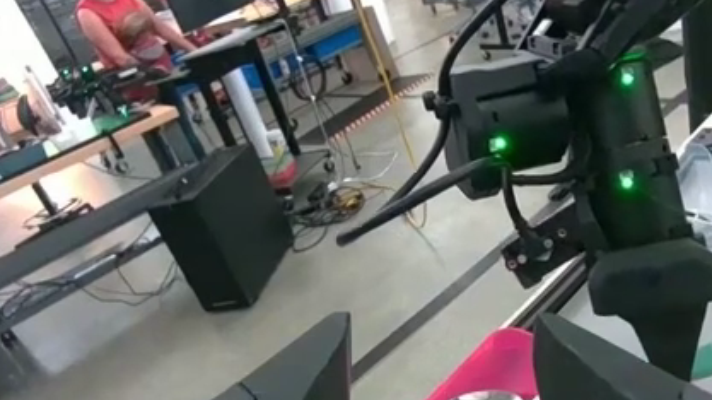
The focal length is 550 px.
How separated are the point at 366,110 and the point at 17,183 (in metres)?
2.811

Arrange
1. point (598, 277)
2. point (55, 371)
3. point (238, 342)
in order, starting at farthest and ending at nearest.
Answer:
point (55, 371), point (238, 342), point (598, 277)

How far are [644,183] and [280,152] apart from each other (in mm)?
3622

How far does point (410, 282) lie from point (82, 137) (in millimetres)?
1672

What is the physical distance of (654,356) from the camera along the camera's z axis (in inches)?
12.10

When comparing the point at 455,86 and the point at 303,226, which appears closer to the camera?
the point at 455,86

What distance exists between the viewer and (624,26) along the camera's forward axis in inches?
11.09

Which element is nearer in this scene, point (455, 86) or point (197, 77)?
point (455, 86)

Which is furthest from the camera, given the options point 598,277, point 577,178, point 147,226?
point 147,226

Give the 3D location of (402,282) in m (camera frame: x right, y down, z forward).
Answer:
(0.202, 0.361, 2.373)

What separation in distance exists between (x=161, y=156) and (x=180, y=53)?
73.8cm

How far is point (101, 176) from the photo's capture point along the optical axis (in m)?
3.729

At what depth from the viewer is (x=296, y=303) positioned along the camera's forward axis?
8.185 ft

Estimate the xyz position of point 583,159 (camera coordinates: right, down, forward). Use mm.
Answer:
(135, -24, 322)

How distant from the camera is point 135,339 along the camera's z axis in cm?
269.4

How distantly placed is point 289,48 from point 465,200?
5.709ft

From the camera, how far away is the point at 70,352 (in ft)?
9.191

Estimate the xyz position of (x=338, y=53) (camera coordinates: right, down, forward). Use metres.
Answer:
(-0.143, -1.303, 5.092)

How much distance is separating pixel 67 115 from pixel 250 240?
144.0cm

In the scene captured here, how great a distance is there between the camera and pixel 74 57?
11.394ft

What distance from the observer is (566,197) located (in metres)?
0.345

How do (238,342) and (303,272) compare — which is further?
(303,272)

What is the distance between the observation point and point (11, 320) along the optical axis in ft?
9.351
